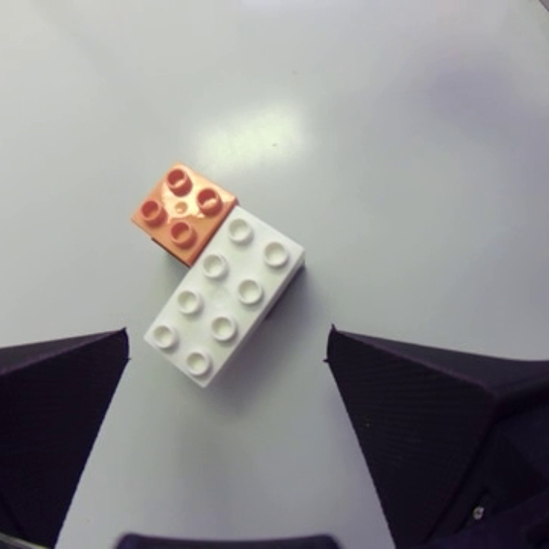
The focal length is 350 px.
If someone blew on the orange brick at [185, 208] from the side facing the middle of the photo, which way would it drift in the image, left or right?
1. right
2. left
2
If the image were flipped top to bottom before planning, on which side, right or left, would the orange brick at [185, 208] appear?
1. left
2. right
1
